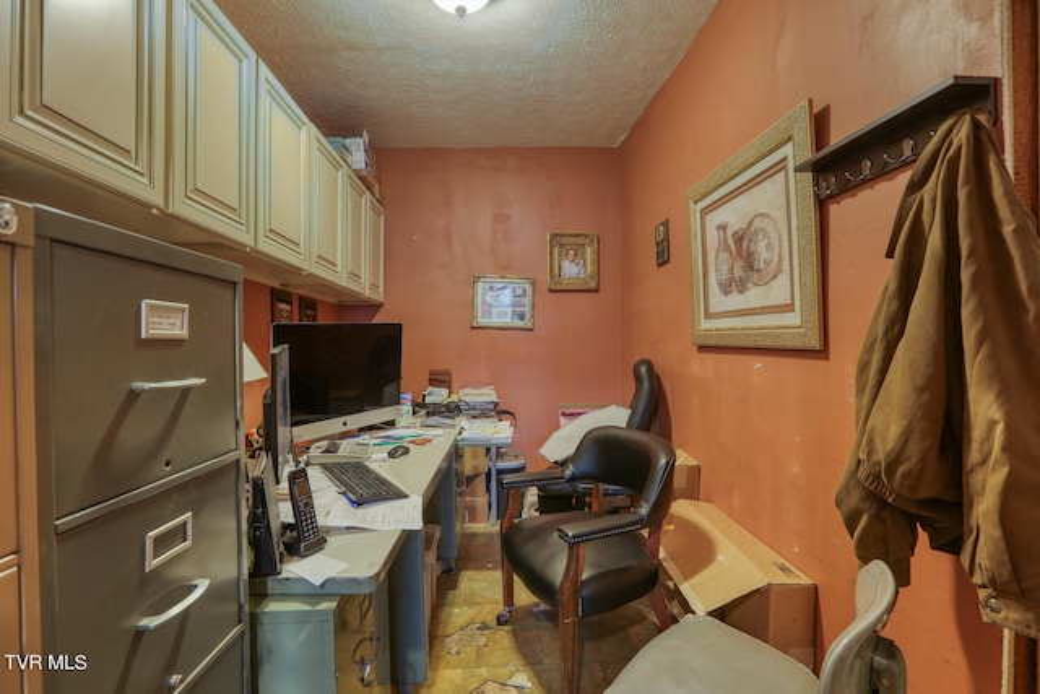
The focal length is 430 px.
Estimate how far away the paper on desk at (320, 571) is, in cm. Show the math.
Endpoints: (284, 568), (348, 565)
Physical size ≈ 14.4 cm
Size in pixels = √((348 - 284)² + (568 - 565)²) = 64 px
Depth = focal length · physical size / size in pixels = 430 · 14.4 / 64 = 96.8 cm
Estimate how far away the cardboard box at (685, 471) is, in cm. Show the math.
Endpoints: (680, 448), (678, 499)
Physical size ≈ 24.9 cm
Size in pixels = √((680 - 678)² + (499 - 448)²) = 51 px
Depth = focal length · physical size / size in pixels = 430 · 24.9 / 51 = 209.9 cm
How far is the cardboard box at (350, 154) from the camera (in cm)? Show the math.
Endpoints: (363, 131), (369, 174)
Physical size ≈ 25.7 cm
Size in pixels = √((369 - 363)² + (174 - 131)²) = 43 px
Depth = focal length · physical size / size in pixels = 430 · 25.7 / 43 = 257.0 cm
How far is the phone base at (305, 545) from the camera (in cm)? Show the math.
Endpoints: (282, 540), (326, 543)
Physical size ≈ 10.6 cm
Size in pixels = √((326 - 282)² + (543 - 540)²) = 44 px
Depth = focal length · physical size / size in pixels = 430 · 10.6 / 44 = 103.6 cm
